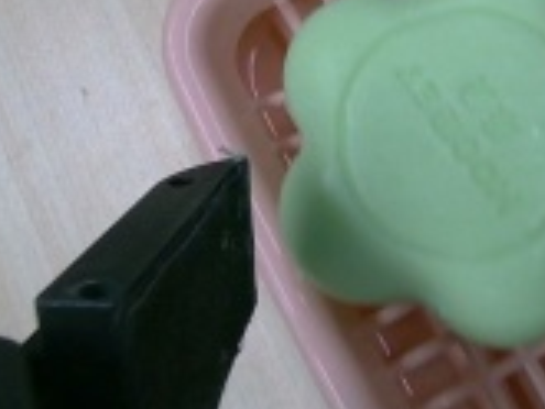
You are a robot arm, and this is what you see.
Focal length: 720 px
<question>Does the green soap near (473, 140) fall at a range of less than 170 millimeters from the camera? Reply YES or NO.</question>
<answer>YES</answer>
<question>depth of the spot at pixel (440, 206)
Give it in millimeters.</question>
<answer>roughly 104 millimeters</answer>
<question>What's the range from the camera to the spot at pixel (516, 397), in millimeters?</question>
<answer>roughly 134 millimeters</answer>
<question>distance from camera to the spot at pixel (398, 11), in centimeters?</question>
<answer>roughly 10.8 centimeters</answer>
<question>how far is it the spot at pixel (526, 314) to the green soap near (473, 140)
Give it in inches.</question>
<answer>roughly 1.1 inches</answer>
